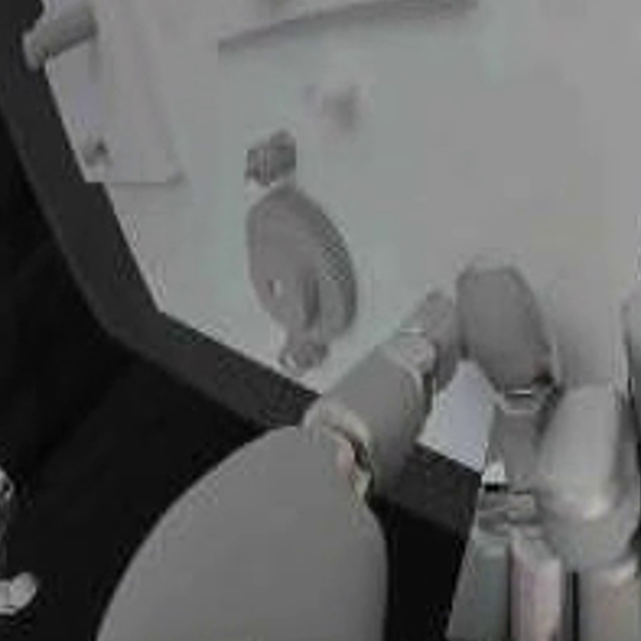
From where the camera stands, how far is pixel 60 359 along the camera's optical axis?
1138mm

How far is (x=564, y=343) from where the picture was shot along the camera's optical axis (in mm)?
131

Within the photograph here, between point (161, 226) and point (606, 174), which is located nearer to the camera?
point (606, 174)

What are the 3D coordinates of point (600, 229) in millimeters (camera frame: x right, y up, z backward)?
(75, 23, -106)

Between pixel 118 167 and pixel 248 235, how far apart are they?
12.7 cm

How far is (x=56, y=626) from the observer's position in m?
0.687

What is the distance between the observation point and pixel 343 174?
0.165m

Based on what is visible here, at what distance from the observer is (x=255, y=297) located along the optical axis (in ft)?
0.847

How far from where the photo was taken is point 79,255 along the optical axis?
1.715ft

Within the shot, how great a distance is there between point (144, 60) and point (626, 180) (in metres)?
0.214

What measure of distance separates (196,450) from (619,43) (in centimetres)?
85.2

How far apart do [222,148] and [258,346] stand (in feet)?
0.372

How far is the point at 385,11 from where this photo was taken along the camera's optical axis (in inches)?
4.78

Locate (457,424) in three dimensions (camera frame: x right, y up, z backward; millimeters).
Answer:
(60, -37, -188)

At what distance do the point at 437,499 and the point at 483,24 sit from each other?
19.9cm

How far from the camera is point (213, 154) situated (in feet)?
0.708

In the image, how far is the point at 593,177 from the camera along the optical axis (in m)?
0.102

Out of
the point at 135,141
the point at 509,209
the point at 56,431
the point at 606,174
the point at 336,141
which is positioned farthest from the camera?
the point at 56,431

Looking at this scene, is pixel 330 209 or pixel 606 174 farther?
pixel 330 209

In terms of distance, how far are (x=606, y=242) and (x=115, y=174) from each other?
280mm

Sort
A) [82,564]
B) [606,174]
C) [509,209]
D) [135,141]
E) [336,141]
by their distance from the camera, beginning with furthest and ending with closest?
[82,564] → [135,141] → [336,141] → [509,209] → [606,174]

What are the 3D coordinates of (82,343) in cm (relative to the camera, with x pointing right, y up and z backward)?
(-66.6, -3.0, -118.5)

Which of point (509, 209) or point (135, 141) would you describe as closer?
point (509, 209)
